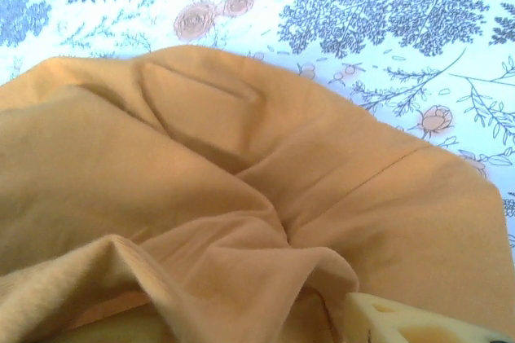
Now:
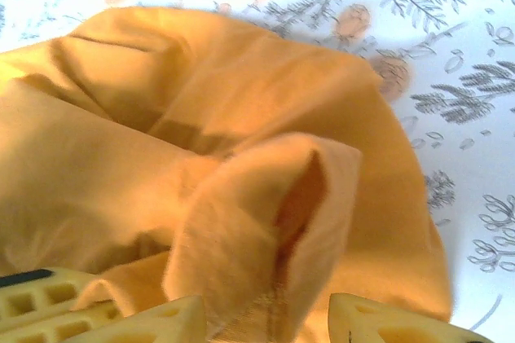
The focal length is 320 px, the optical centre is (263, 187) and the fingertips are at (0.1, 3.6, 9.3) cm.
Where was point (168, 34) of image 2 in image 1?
[254, 85]
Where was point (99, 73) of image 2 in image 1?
[182, 106]
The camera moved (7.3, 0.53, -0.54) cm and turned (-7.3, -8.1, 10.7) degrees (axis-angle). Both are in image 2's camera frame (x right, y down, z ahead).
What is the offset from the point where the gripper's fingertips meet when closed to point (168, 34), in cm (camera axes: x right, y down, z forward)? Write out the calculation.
Same point in image 1: (254, 85)
Lens distortion: small
With the camera's turn undone = (254, 85) rotated by (7.3, 8.1, -10.7) degrees = (276, 37)
Parallax in x = 276 - 168 = 108 px
Pixels from centre = 276 - 263 = 13 px
Depth = (focal length · move right - pixels from centre · move ahead) / parallax = (320 · 7.3 - 13 · (-0.54)) / 108 = (2336 - (-7.02)) / 108 = 2343.02 / 108 = 21.7 cm
Right of the camera ≈ -6.6 cm
Down from the camera ≈ -10.6 cm
From the fingertips = (right, down, depth) - fingertips = (-6.6, -10.6, 21.7) - (0.1, 3.6, 9.3) = (-6.7, -14.2, 12.4) cm
If I closed now, would that point be between the fingertips? no
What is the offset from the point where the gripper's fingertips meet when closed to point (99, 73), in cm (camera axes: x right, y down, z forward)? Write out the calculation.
Same point in image 1: (182, 106)
Lens distortion: small
With the camera's turn undone = (182, 106) rotated by (7.3, 8.1, -10.7) degrees = (209, 77)
Parallax in x = 209 - 99 = 110 px
Pixels from centre = 209 - 263 = -54 px
Depth = (focal length · move right - pixels from centre · move ahead) / parallax = (320 · 7.3 - (-54) · (-0.54)) / 110 = (2336 - 29.16) / 110 = 2306.84 / 110 = 21.0 cm
Right of the camera ≈ -10.9 cm
Down from the camera ≈ -7.6 cm
From the fingertips = (right, down, depth) - fingertips = (-10.9, -7.6, 21.0) - (0.1, 3.6, 9.3) = (-11.0, -11.2, 11.7) cm
If I closed now, would that point be between the fingertips? no
